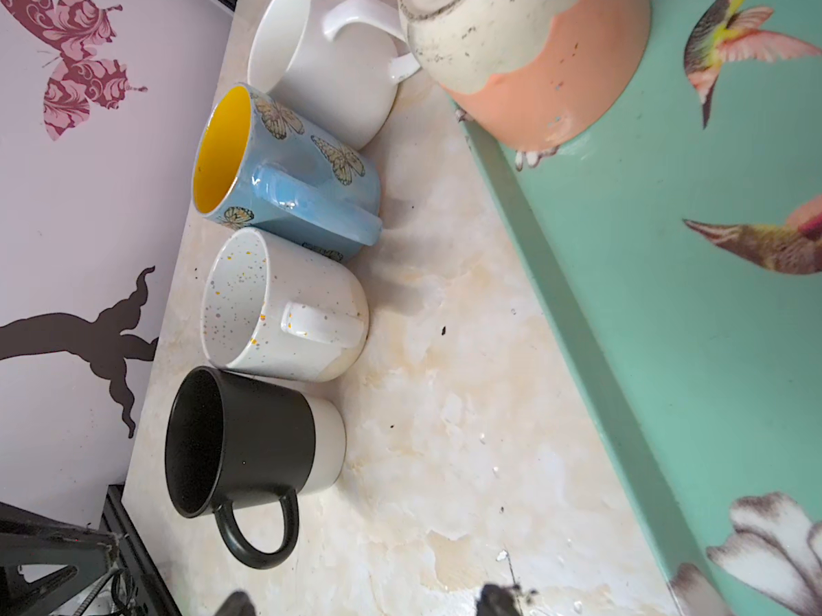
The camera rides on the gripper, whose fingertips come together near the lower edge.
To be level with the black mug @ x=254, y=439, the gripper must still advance 0.170 metres.
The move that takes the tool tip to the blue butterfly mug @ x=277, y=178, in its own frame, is 0.045 metres left, 0.049 metres up and 0.220 metres forward.
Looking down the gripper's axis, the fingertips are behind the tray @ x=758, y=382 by 0.085 metres.
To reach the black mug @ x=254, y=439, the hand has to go left.
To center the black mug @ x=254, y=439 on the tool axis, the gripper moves 0.063 metres left and 0.087 metres down.
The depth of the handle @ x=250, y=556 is 0.282 metres.
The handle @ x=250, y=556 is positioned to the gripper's left.
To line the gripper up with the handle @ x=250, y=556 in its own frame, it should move 0.065 metres left and 0.145 metres down.
